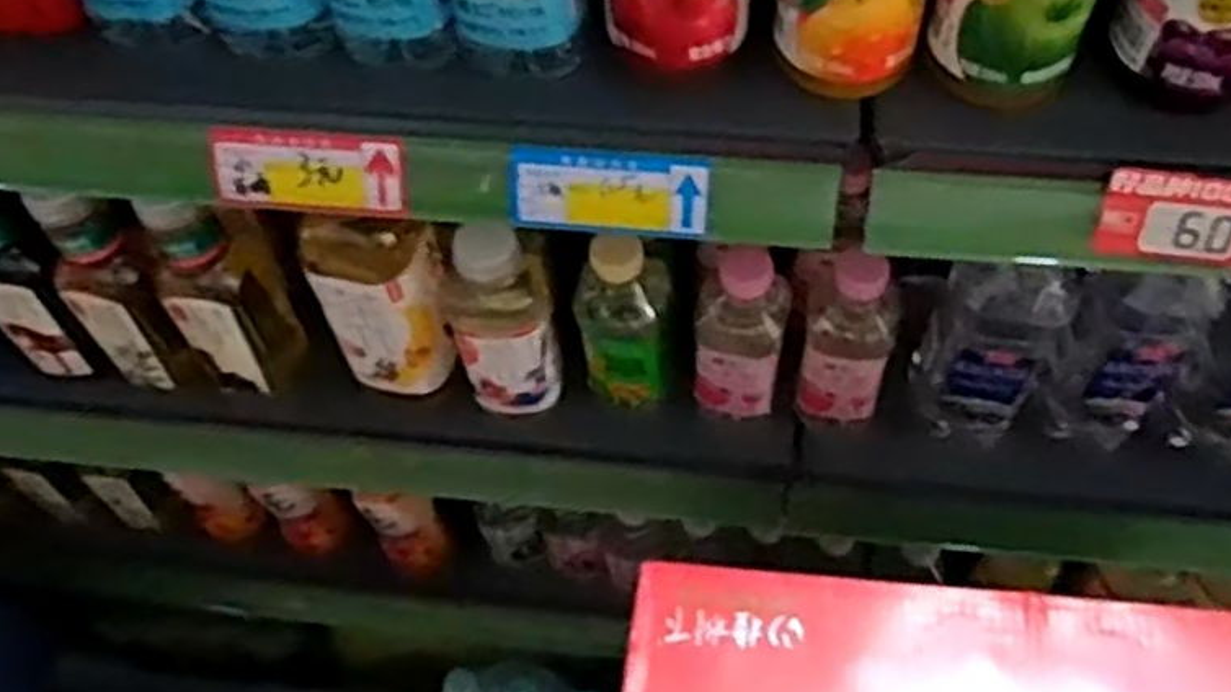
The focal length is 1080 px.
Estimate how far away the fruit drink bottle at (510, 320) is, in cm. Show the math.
Opposite edges: (485, 223), (516, 416)
Actual size ≈ 12.9 cm
Size in the image = sqrt((516 - 485)^2 + (416 - 223)^2) = 195 px
Distance from the camera = focal length * actual size / size in the image = 1080 * 12.9 / 195 = 71.4 cm
